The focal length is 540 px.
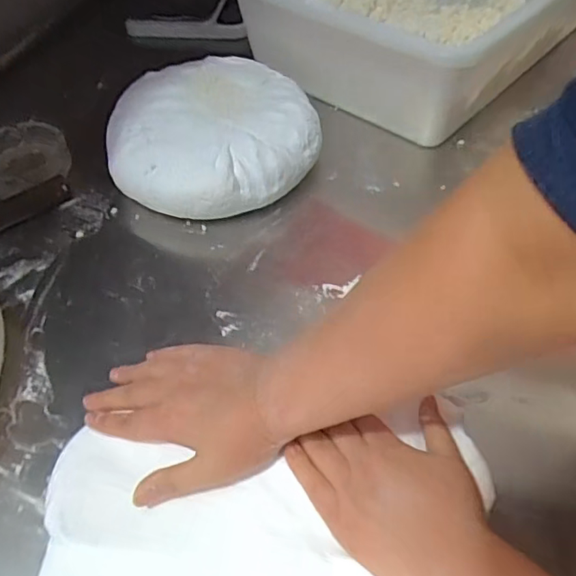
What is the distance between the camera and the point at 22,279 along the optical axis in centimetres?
52.8

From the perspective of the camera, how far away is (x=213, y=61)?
64.8cm

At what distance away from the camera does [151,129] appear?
560 millimetres

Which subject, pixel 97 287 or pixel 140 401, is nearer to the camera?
pixel 140 401

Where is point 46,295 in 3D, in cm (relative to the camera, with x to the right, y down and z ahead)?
(-22.9, 0.7, 51.5)

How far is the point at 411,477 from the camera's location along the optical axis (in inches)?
13.60

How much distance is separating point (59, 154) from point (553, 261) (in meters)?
0.558

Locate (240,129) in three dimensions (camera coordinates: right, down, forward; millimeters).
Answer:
(-49, -163, 556)

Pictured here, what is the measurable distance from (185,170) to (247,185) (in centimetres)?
6.3

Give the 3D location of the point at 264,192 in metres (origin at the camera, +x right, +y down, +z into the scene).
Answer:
(-0.024, -0.098, 0.554)

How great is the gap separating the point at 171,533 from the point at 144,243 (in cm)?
30.0

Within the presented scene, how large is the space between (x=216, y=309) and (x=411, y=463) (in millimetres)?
227

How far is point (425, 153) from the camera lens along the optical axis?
647mm

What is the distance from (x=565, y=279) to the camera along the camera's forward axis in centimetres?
23.4

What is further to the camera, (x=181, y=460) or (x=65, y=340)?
(x=65, y=340)

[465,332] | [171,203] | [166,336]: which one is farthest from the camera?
[171,203]

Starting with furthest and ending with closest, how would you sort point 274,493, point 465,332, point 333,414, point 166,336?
1. point 166,336
2. point 274,493
3. point 333,414
4. point 465,332

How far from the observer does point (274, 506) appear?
361 millimetres

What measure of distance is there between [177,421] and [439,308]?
0.651 ft

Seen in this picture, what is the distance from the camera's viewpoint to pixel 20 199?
0.581 metres

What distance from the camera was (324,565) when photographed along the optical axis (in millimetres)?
344

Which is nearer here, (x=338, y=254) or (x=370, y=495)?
(x=370, y=495)

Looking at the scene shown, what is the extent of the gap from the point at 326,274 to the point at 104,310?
213mm
